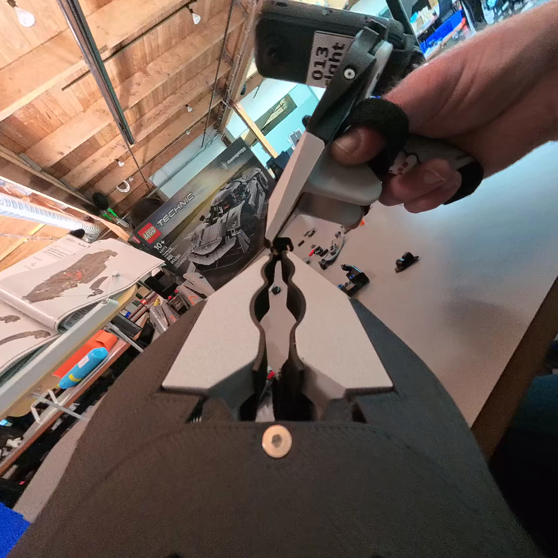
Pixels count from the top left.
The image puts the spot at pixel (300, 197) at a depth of 17.1 cm.
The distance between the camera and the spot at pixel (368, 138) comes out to 13.3 cm.
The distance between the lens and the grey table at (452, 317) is 16.0 cm.
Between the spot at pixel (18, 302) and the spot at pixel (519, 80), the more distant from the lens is the spot at pixel (18, 302).
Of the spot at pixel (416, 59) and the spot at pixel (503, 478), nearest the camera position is the spot at pixel (416, 59).
